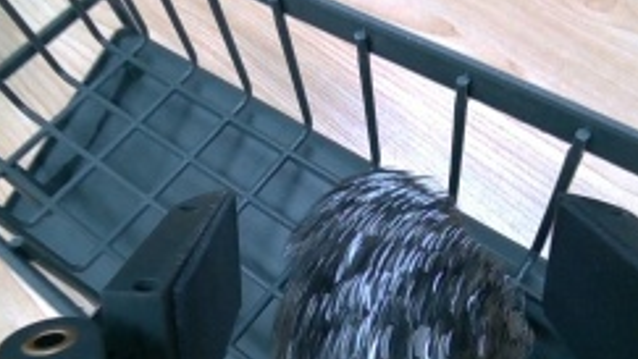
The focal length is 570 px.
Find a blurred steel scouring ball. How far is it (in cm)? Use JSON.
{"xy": [397, 334], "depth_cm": 10.0}
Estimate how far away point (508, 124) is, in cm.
23.5
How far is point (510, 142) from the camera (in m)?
0.230
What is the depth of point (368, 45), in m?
0.135
